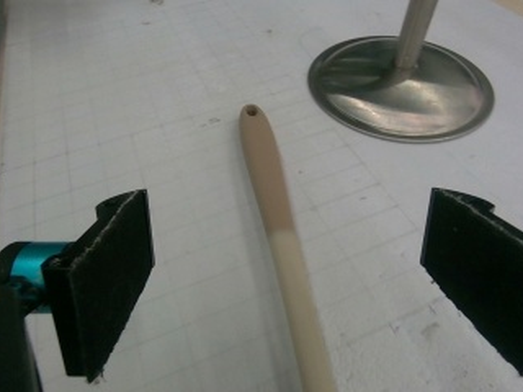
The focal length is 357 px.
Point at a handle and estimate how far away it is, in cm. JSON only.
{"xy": [268, 175], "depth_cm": 21.8}
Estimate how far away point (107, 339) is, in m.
0.075
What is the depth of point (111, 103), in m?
0.297
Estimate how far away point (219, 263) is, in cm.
19.9
